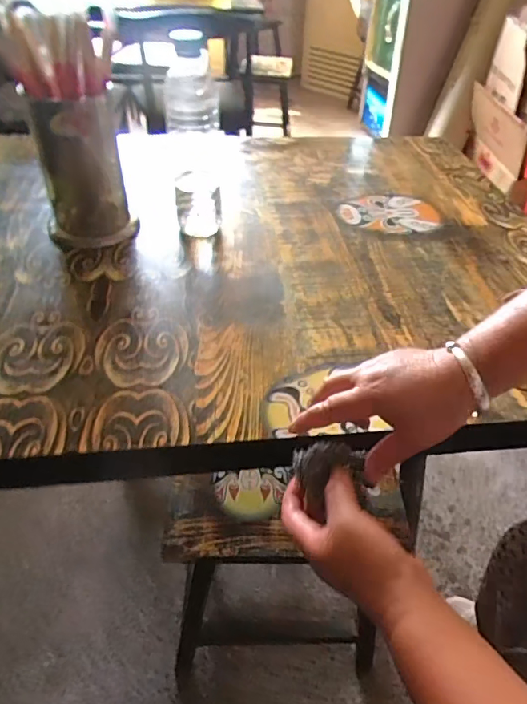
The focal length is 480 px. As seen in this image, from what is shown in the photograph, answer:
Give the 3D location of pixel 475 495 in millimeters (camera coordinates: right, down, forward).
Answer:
(547, 369, 1230)

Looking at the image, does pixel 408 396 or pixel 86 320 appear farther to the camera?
pixel 86 320

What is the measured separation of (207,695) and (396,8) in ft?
9.258

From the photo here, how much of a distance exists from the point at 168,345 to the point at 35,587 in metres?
0.835

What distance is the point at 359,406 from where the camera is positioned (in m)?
0.347

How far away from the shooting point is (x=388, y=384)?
1.112 feet

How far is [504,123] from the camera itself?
1799 millimetres

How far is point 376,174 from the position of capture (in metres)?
0.829

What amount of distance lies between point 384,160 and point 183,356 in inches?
24.44

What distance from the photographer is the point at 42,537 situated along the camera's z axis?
3.563 feet

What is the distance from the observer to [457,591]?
3.407 feet

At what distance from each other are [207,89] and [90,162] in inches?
78.35

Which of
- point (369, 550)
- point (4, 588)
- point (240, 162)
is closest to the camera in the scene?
point (369, 550)

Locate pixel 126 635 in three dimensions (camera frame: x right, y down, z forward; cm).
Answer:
(-27.5, 56.9, 95.8)

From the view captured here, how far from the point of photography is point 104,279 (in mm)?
573

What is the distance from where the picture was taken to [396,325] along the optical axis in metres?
0.533

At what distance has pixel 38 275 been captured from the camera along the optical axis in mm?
576

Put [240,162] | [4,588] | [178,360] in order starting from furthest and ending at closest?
[4,588]
[240,162]
[178,360]

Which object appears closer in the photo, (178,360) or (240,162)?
(178,360)

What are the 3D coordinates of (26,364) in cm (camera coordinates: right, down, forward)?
(-23.2, 1.2, 46.6)

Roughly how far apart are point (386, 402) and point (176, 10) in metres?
2.115

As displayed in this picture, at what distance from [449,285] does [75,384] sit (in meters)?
0.449
